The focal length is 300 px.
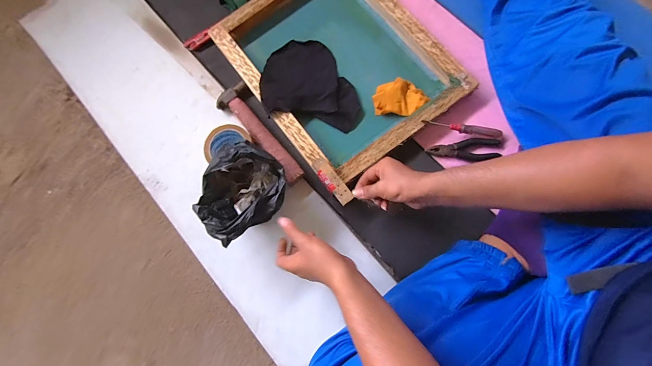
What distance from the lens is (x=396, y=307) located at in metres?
0.502

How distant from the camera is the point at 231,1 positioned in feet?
2.313

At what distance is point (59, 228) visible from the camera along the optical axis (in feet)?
2.140

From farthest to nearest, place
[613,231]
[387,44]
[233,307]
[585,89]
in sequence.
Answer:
[387,44]
[233,307]
[585,89]
[613,231]

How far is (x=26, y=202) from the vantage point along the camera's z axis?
667 millimetres

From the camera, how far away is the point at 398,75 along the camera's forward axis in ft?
2.151

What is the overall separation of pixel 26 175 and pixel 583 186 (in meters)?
1.038

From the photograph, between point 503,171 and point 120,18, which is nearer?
point 503,171

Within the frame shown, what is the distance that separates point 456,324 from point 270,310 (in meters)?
0.333

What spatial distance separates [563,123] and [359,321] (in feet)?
1.477

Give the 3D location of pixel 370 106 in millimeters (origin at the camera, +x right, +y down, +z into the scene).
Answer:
(97, -166, 649)

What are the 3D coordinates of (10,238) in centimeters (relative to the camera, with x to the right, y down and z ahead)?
(-68.7, 12.1, 65.3)

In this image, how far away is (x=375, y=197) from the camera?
1.705 feet

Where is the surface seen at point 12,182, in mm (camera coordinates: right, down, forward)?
(-709, -2, 677)

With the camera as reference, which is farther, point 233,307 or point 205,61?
point 205,61

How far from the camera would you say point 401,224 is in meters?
0.597

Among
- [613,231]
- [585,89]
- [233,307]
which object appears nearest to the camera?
[613,231]

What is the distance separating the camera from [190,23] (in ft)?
2.339

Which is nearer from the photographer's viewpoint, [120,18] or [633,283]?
[633,283]

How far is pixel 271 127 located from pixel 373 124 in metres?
0.219

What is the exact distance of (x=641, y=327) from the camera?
311 millimetres

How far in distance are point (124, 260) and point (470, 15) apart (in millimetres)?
913

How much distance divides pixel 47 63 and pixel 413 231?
37.03 inches
